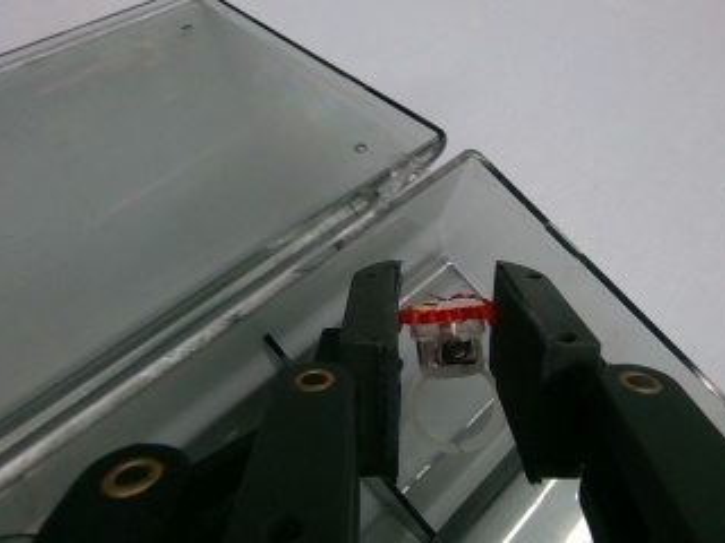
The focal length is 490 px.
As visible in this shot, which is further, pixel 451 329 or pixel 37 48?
pixel 37 48

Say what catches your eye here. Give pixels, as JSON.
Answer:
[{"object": "small ring", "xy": [445, 313]}]

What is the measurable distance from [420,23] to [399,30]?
0.01 metres

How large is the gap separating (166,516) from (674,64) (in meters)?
0.25

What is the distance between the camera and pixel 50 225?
0.487 feet

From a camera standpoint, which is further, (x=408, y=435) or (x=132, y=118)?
(x=132, y=118)

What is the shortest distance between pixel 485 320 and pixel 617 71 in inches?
6.50

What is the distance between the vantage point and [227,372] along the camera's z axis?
0.13m

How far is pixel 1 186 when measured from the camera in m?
0.15

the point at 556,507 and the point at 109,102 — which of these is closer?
the point at 556,507

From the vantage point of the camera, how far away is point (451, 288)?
15.1cm

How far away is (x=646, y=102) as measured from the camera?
196 mm

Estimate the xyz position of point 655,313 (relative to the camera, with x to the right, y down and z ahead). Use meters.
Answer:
(0.099, 0.014, 0.158)

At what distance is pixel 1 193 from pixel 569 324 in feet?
0.52

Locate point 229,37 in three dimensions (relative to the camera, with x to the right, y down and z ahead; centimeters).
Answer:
(-4.7, -8.4, 17.9)

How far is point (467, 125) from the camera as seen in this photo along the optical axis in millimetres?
182

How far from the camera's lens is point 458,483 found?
13.0 centimetres

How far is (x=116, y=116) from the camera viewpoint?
0.541ft
